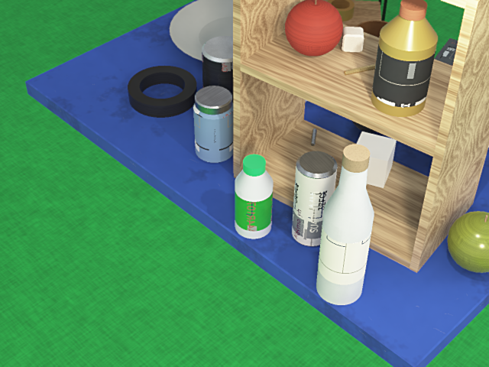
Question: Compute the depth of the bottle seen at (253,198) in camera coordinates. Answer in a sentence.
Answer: Relative to the camera, the bottle seen at (253,198) sits at a depth of 1.07 m.

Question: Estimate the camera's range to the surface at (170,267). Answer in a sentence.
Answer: Along the camera's viewing axis, the surface at (170,267) is 2.31 m out.

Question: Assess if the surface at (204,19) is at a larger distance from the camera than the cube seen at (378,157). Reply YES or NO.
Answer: YES

